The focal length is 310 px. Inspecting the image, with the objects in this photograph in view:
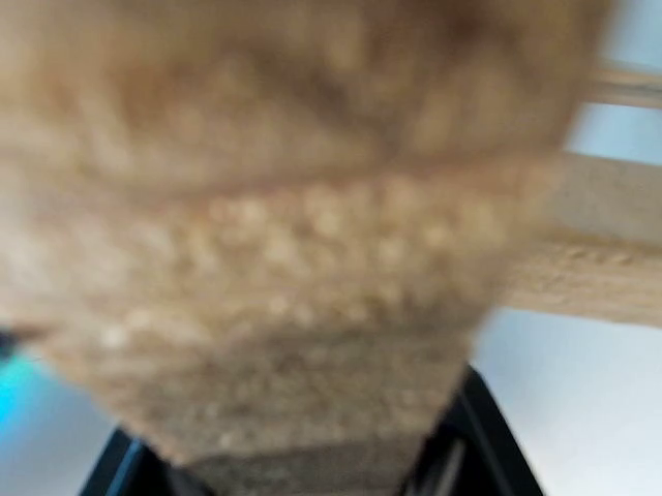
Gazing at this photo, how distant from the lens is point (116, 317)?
0.046 m

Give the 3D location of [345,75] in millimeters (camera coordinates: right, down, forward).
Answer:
(3, -27, 44)

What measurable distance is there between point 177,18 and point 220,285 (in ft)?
0.124

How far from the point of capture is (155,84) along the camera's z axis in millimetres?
39

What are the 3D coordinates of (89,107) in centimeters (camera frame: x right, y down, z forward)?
(-2.8, -1.9, 3.8)

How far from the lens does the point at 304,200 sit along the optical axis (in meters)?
0.049

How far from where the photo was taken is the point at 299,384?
0.217 ft

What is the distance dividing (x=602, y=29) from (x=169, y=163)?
63 mm

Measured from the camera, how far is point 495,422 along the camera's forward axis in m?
0.063

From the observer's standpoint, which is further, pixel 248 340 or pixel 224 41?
pixel 248 340

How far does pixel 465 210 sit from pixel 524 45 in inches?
0.96

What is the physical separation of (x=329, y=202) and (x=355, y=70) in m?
0.018

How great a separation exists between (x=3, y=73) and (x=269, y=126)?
0.038m

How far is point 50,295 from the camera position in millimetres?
44

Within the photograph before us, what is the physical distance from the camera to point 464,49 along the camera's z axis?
0.144 feet

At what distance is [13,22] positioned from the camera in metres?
0.035

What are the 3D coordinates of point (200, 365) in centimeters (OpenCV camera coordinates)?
(-2.0, 1.6, 5.1)

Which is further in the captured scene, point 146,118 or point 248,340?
point 248,340

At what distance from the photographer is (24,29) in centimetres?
3.2

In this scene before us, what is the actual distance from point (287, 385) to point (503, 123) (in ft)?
0.198
